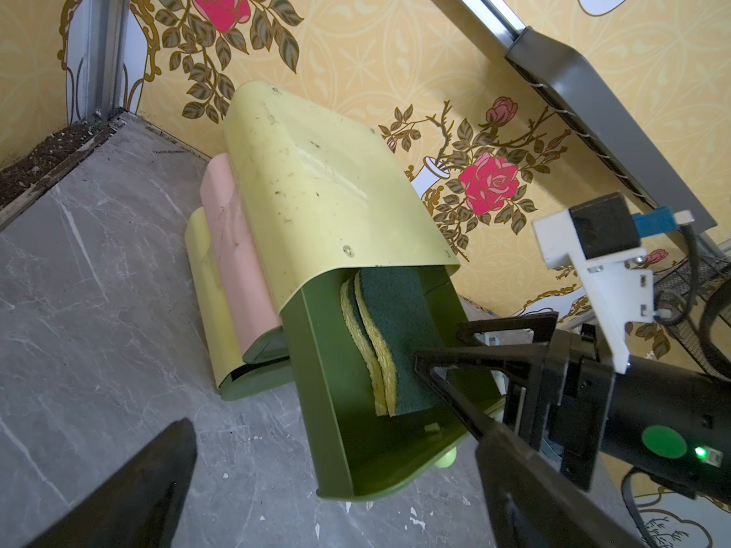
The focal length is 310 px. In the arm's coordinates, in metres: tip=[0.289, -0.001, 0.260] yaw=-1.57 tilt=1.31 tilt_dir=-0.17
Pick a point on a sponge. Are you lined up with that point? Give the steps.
Sponge: at (349, 301)
Going straight down, the gripper lands at: (164, 537)
Offset right in the image ≈ 0.075 m
Offset up in the image ≈ 0.145 m
Image right, in the arm's axes = (cos(yaw), sin(yaw)) = (cos(-1.57), sin(-1.57)) = (0.001, -1.000)
Image up, in the arm's axes = (-sin(yaw), cos(yaw)) = (1.000, 0.001)
Move = offset right × image right + offset up × image up = 0.075 × (0.001, -1.000) + 0.145 × (1.000, 0.001) = (0.145, -0.075) m
New position = tip + move = (0.289, -0.001) + (0.145, -0.075) = (0.434, -0.076) m
Distance to move = √(0.145² + (-0.075)²) = 0.163 m
Lined up (within 0.02 m)? 0.163 ≥ 0.02, so no
